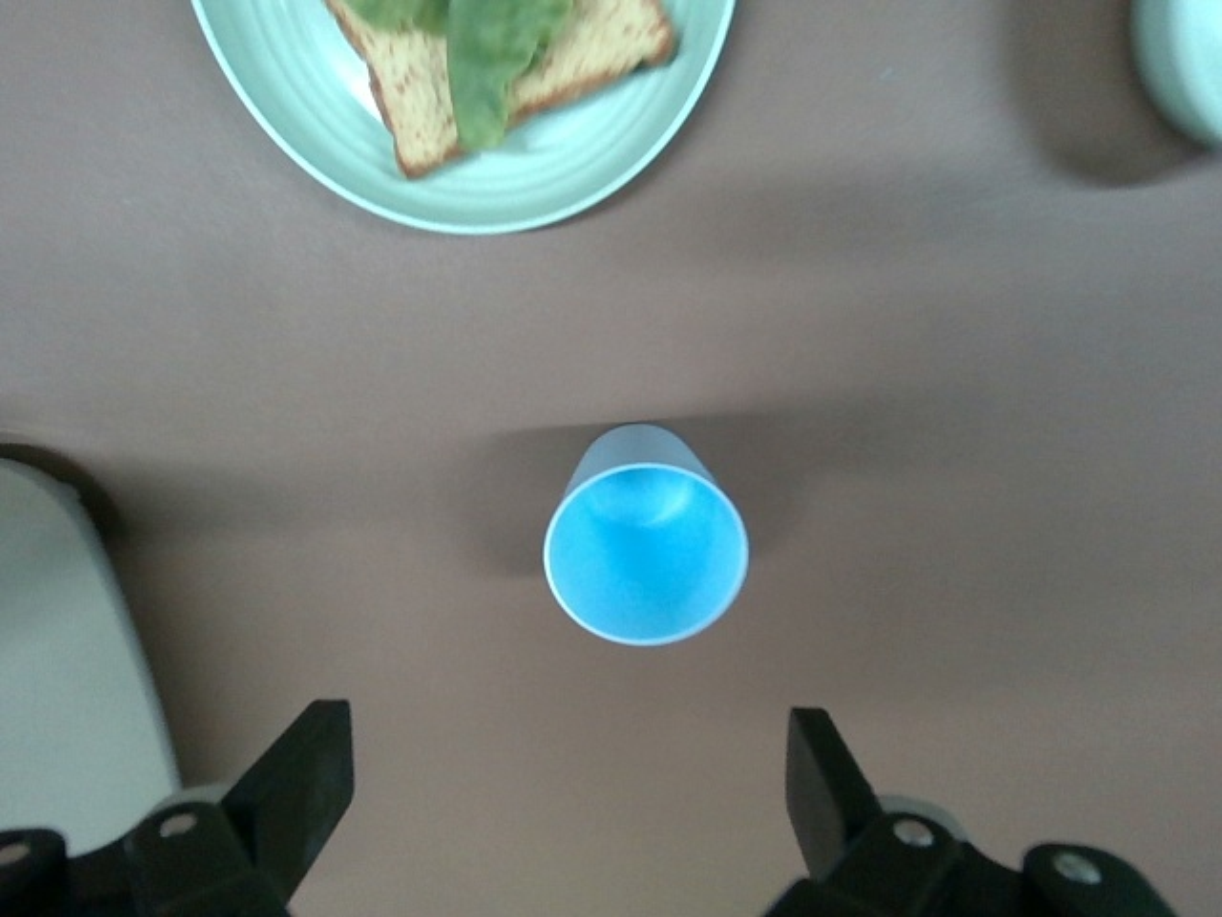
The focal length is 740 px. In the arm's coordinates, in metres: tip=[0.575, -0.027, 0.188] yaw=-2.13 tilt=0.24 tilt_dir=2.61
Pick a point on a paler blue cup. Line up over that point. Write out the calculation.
Paler blue cup: pixel (646, 539)
Spot straight below the gripper: (591, 463)
Offset right in the picture ≈ 0.026 m
Offset up in the picture ≈ -0.038 m
Picture right, in the arm's axes = (cos(yaw), sin(yaw)) = (cos(-2.13), sin(-2.13)) = (-0.531, -0.848)
Picture up, in the arm's axes = (-sin(yaw), cos(yaw)) = (0.848, -0.531)
Move = offset right * picture right + offset up * picture up = 0.026 * (-0.531, -0.848) + (-0.038) * (0.848, -0.531) = (-0.046, -0.002) m
New position = tip + move = (0.575, -0.027) + (-0.046, -0.002) = (0.529, -0.029) m
Length of the move = sqrt((-0.046)^2 + (-0.002)^2) = 0.046 m
Lined up to begin with (within 0.02 m)? 0.046 >= 0.02, so no
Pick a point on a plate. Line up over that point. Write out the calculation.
Plate: pixel (281, 52)
Spot straight below the gripper: (591, 463)
Offset right in the picture ≈ -0.112 m
Offset up in the picture ≈ 0.174 m
Picture right, in the arm's axes = (cos(yaw), sin(yaw)) = (cos(-2.13), sin(-2.13)) = (-0.531, -0.848)
Picture up, in the arm's axes = (-sin(yaw), cos(yaw)) = (0.848, -0.531)
Move = offset right * picture right + offset up * picture up = -0.112 * (-0.531, -0.848) + 0.174 * (0.848, -0.531) = (0.207, 0.003) m
New position = tip + move = (0.575, -0.027) + (0.207, 0.003) = (0.782, -0.024) m
Length of the move = sqrt(0.207^2 + 0.003^2) = 0.207 m
Lined up to begin with (within 0.02 m)? 0.207 >= 0.02, so no
